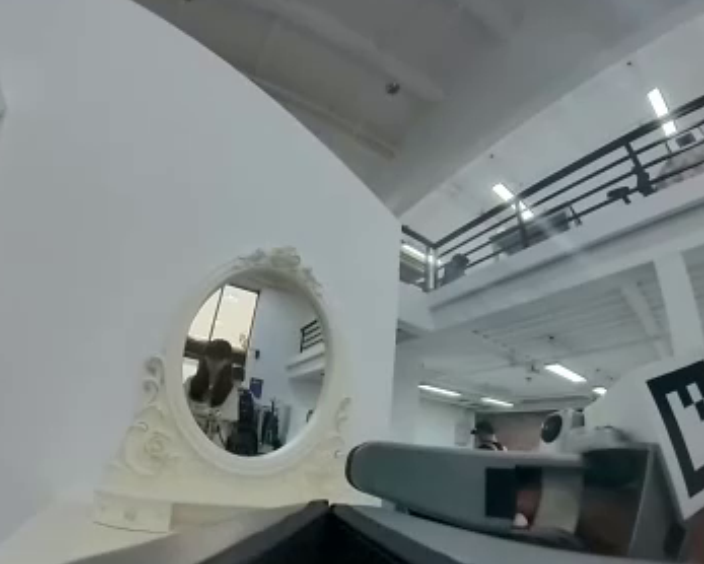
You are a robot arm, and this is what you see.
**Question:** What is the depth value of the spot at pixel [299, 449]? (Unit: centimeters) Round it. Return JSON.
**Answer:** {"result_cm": 80}

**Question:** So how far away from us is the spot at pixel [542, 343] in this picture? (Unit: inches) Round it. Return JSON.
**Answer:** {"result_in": 161}

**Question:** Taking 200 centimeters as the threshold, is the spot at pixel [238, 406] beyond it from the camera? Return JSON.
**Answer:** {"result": false}

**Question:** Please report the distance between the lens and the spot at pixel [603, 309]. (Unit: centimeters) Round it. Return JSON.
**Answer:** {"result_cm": 317}

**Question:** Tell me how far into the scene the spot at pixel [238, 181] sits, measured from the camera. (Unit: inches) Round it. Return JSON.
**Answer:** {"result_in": 43}

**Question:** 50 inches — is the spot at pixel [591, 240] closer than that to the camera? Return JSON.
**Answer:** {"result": false}

